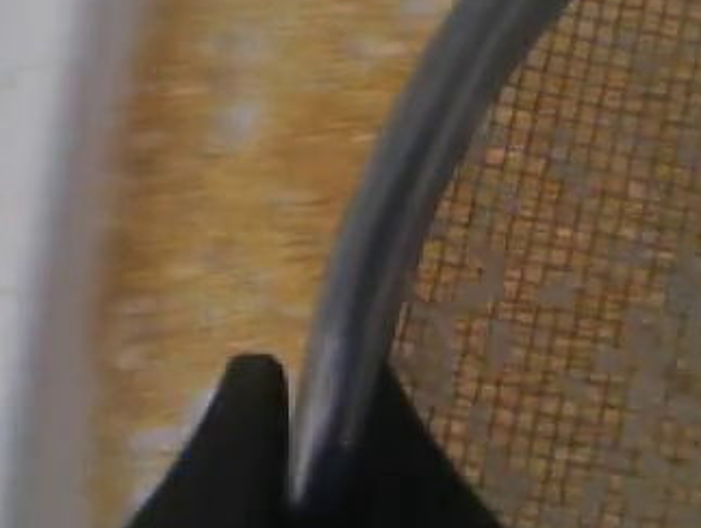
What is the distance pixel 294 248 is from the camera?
0.194m

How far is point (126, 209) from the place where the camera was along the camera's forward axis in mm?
188

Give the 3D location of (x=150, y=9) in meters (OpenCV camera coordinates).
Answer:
(-0.036, -0.045, 0.186)

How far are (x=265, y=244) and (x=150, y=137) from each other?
2.8cm

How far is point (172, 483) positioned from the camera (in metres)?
0.091

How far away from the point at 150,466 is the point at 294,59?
0.253 feet

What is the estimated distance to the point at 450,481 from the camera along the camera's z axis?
0.299ft

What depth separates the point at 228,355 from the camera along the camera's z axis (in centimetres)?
19.4

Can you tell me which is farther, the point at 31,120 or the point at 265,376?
the point at 31,120

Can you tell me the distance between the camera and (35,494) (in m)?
0.190

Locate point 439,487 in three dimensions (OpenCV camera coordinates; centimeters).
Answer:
(0.7, 1.8, 9.0)

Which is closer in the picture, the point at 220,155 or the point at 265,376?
the point at 265,376

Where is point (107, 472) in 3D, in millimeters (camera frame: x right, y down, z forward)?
(-43, 37, 193)

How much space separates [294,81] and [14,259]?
0.059 m

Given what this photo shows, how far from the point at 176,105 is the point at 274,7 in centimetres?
2.5

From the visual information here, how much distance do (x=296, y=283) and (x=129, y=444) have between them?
4.1cm

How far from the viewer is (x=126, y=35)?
7.31 inches

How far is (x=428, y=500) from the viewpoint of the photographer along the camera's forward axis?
0.289 ft

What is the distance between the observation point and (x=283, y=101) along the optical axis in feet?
0.626
